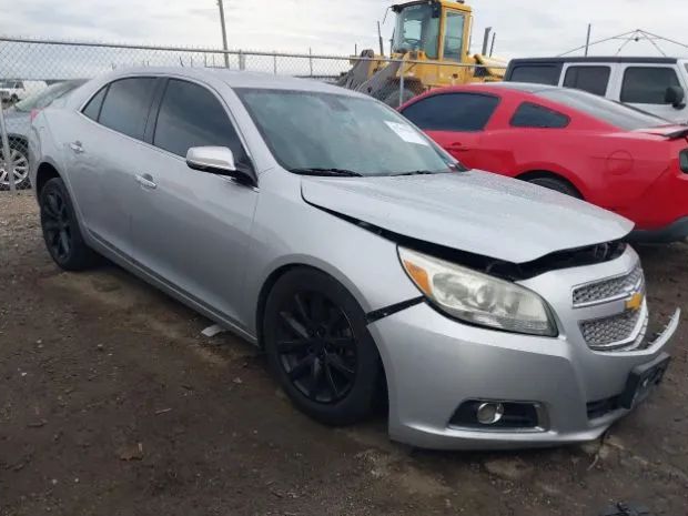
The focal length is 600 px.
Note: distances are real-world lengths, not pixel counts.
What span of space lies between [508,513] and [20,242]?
484 cm

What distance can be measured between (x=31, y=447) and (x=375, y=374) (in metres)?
1.47

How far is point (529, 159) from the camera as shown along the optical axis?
196 inches

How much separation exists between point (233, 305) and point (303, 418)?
67 cm

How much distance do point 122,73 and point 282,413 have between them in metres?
2.66

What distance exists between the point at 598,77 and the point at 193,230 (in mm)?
7090

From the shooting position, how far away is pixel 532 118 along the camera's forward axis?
5.18 metres

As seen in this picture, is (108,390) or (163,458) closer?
(163,458)

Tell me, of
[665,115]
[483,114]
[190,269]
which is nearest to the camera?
[190,269]

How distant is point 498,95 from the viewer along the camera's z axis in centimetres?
551

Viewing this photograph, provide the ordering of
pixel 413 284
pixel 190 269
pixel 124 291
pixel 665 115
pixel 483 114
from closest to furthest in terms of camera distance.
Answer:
pixel 413 284
pixel 190 269
pixel 124 291
pixel 483 114
pixel 665 115

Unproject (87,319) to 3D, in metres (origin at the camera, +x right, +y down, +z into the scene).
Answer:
(-1.61, 0.38, 3.77)

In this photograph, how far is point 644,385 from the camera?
2.47 meters

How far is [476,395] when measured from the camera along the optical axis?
7.35 ft

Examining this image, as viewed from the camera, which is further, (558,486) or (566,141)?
(566,141)

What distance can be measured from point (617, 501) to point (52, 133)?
4.22 metres

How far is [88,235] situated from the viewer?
413cm

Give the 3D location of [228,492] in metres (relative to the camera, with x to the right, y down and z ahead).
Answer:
(-0.44, 0.89, 2.29)

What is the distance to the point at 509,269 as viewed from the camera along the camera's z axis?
7.61 ft

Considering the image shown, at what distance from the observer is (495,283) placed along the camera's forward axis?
225 cm

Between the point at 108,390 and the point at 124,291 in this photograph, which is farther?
the point at 124,291

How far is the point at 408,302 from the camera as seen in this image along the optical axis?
2.26 metres

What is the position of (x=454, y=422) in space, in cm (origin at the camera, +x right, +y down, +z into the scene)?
(43, 64, 232)
